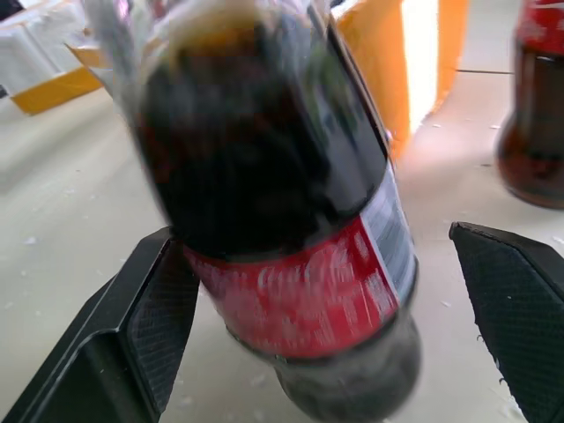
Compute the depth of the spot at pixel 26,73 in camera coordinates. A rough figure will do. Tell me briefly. The spot at pixel 26,73 appears at a camera distance of 18 inches.
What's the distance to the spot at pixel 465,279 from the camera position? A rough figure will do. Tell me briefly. The estimated depth of the spot at pixel 465,279 from the camera is 4 inches.
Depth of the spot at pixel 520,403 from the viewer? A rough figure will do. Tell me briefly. The camera sees the spot at pixel 520,403 at a depth of 3 inches.
